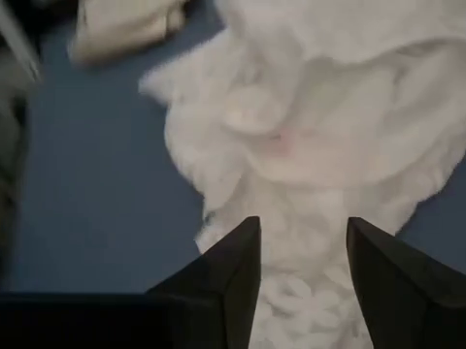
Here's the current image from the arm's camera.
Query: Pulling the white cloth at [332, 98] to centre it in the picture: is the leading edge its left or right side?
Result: left
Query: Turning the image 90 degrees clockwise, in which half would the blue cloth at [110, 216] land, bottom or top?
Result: top
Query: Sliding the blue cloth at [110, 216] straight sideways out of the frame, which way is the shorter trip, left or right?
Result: left
